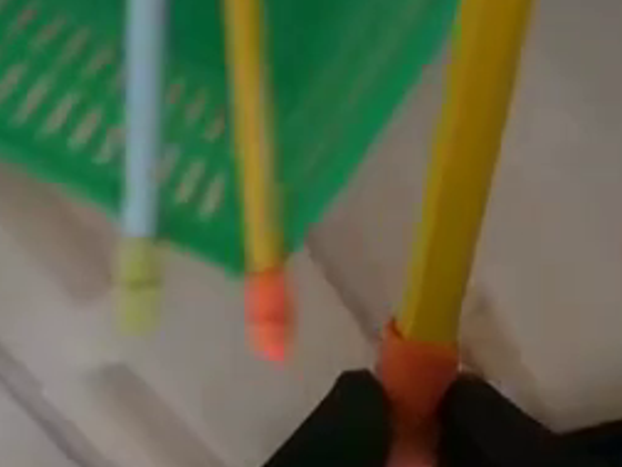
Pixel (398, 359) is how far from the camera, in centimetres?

9.5 cm

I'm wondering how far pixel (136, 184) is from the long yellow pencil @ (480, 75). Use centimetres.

11.7 cm

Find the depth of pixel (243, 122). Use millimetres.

182 mm

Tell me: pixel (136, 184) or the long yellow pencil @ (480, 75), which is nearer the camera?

the long yellow pencil @ (480, 75)

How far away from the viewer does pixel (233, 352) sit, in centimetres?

30.0 cm

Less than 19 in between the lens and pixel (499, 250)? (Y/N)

Y

